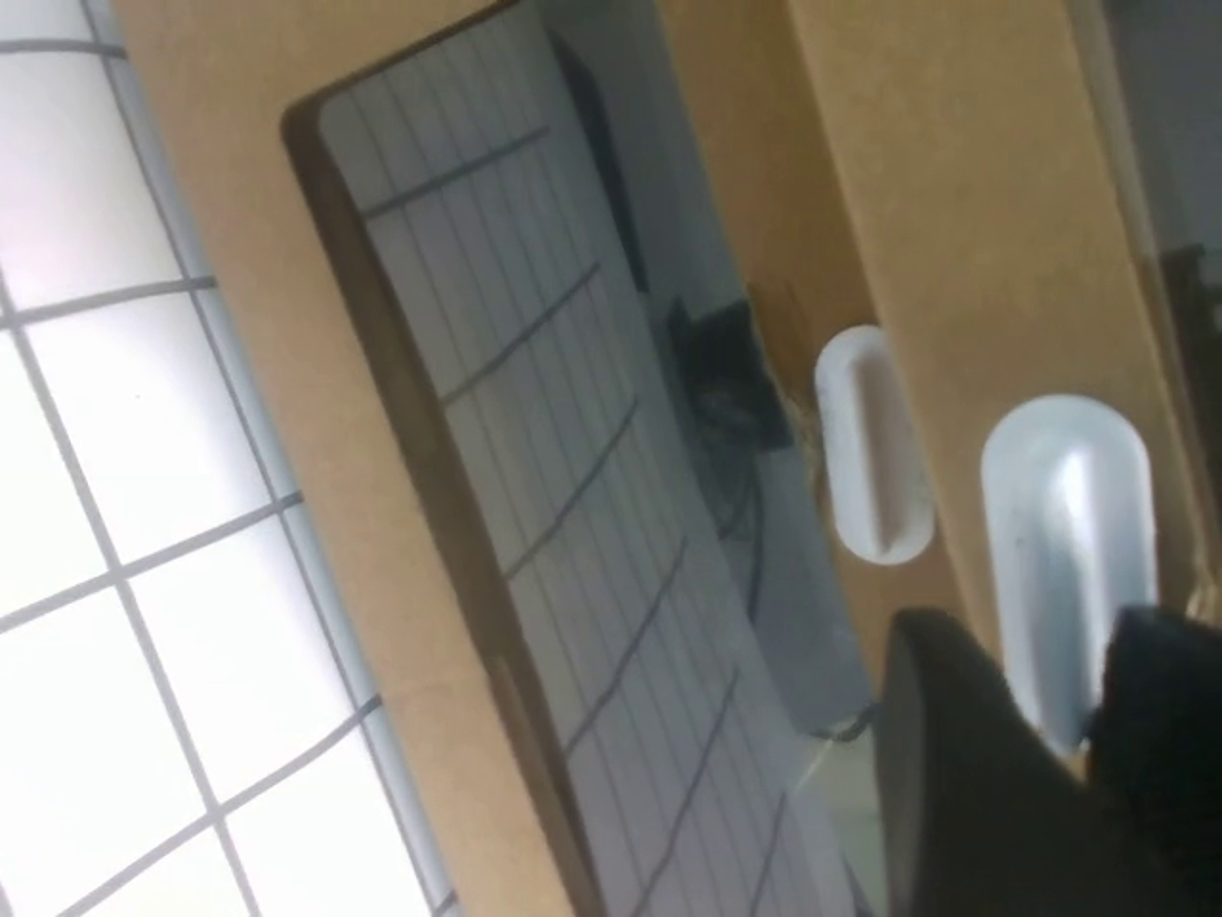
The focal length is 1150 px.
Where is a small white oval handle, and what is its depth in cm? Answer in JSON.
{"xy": [875, 469], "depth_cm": 19.1}
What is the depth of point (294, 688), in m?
0.24
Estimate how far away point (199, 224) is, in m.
0.24
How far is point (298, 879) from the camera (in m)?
0.23
